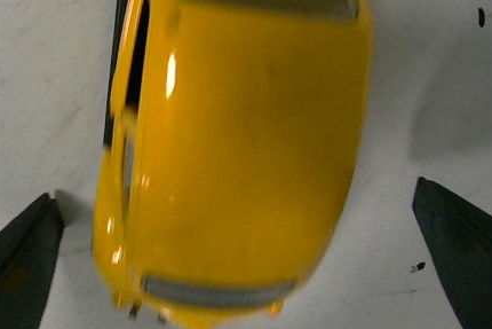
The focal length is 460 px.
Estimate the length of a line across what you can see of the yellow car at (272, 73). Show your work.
Real span ≈ 4.3 cm
Edges: (112, 60), (366, 82)
Apparent span = sqrt((366 - 112)^2 + (82 - 60)^2) = 255 px
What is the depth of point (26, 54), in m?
0.092
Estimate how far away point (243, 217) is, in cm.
7.2
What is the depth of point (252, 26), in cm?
6.7
